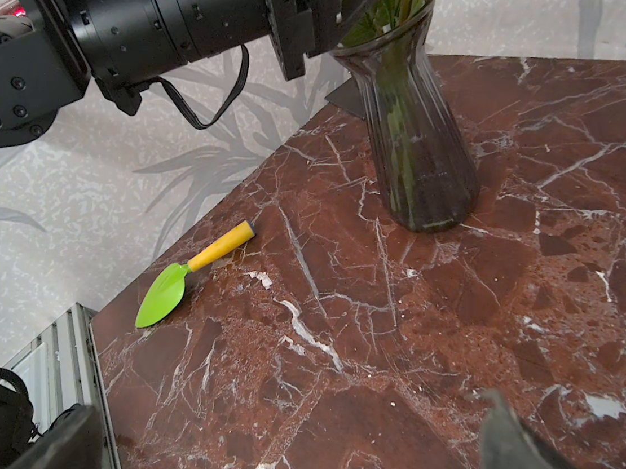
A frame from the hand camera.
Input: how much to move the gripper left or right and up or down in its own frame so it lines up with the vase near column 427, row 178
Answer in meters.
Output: 0.134 m right and 0.058 m down
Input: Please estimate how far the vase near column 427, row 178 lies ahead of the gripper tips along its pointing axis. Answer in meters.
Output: 0.286 m
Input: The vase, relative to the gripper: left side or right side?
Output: right
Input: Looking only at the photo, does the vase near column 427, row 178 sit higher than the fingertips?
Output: yes
